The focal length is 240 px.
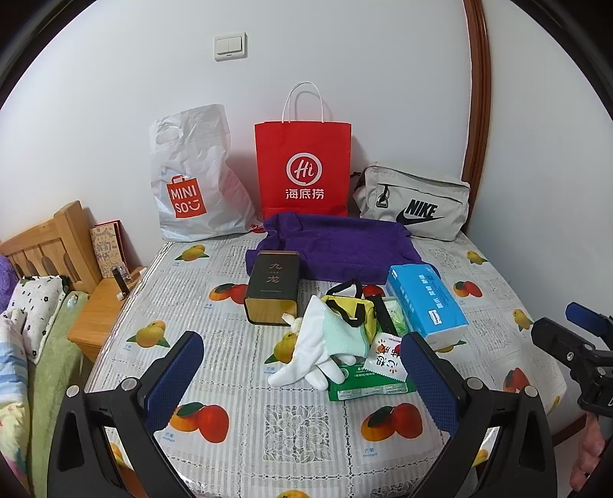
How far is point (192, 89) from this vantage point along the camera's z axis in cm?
47.0

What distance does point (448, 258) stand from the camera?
51.4 cm

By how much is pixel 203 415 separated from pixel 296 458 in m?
0.13

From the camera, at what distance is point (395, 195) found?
0.56 m

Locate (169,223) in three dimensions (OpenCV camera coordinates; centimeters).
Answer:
(-33.4, -10.7, 52.1)

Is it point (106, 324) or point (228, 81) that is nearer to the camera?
point (228, 81)

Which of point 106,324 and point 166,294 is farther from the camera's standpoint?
point 106,324

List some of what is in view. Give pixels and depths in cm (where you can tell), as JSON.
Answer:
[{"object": "wooden headboard", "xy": [50, 245]}, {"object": "wooden nightstand", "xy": [100, 310]}, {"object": "wall light switch", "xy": [230, 47]}, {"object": "fruit-print tablecloth", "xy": [299, 418], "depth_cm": 24.5}]

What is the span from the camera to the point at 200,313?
0.38 m

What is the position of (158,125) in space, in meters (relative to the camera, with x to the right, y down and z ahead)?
(-0.301, -0.295, 0.358)

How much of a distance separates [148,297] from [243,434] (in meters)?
0.33

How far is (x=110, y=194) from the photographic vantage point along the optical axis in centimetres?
60.2

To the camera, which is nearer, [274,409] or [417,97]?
[274,409]

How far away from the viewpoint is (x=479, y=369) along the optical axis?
0.890ft

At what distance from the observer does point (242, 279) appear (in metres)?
0.45

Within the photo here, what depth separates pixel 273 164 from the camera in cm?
52.8

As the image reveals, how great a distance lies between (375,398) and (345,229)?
0.43 m
